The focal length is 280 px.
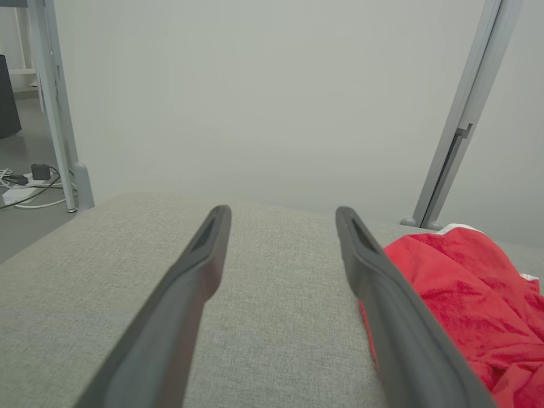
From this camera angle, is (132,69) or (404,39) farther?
(132,69)

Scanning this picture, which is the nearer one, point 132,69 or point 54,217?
point 132,69

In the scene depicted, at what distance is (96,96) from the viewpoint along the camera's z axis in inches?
30.37

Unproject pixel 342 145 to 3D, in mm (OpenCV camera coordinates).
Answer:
(178, -148, 687)

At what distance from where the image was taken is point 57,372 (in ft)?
0.66

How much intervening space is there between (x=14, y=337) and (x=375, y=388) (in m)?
0.28

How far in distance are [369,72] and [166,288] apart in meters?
0.67

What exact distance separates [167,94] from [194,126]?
0.10 meters

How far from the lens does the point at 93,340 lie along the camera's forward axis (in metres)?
0.23

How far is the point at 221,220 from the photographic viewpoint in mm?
96

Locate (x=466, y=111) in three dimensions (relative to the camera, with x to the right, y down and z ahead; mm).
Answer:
(447, -214, 597)

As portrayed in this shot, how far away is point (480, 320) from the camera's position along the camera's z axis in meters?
0.21

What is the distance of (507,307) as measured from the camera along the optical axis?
8.64 inches

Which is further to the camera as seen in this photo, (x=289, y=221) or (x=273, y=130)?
(x=273, y=130)

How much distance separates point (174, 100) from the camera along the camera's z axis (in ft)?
2.39

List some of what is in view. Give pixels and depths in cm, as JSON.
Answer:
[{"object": "garment", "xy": [467, 301], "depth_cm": 22.9}]

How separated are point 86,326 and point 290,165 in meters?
0.58

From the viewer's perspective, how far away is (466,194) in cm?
67.5
